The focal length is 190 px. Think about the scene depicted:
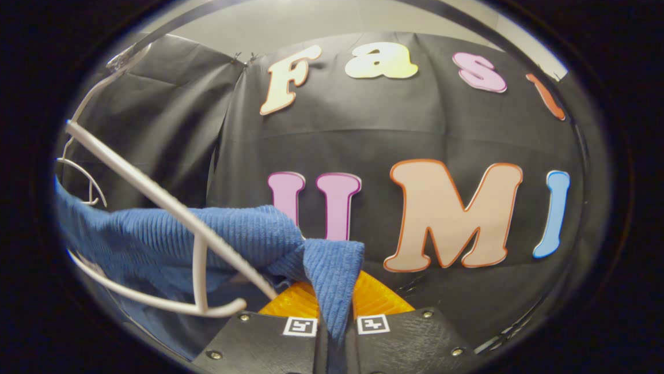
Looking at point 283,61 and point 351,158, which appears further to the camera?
point 283,61

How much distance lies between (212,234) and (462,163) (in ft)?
1.52

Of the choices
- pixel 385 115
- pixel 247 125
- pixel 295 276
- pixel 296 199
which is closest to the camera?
pixel 295 276

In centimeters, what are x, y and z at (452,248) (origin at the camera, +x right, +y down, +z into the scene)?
(28.2, 16.1, 33.8)

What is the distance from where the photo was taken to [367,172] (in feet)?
1.41

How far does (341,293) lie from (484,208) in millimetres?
411

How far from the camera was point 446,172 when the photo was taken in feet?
1.11

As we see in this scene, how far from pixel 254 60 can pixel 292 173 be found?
0.94 m

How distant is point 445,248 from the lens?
344 millimetres

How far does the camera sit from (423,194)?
0.36 m

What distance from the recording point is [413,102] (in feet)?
1.36

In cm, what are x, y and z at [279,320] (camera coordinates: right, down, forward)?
(-2.5, 7.1, 6.1)

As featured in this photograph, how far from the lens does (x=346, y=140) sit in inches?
18.14

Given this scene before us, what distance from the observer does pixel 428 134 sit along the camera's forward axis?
0.38 m

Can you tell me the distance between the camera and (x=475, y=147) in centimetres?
33.3

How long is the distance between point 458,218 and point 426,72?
1.628 feet

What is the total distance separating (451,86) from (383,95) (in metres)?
0.23

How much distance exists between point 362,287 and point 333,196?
1.162ft

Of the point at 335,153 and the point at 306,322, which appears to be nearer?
the point at 306,322

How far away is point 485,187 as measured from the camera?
311 mm

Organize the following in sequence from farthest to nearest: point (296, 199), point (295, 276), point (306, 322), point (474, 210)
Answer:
point (296, 199), point (474, 210), point (295, 276), point (306, 322)

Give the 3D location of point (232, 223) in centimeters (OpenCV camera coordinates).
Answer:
(-7.1, 3.0, 11.5)

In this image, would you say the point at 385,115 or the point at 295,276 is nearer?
the point at 295,276
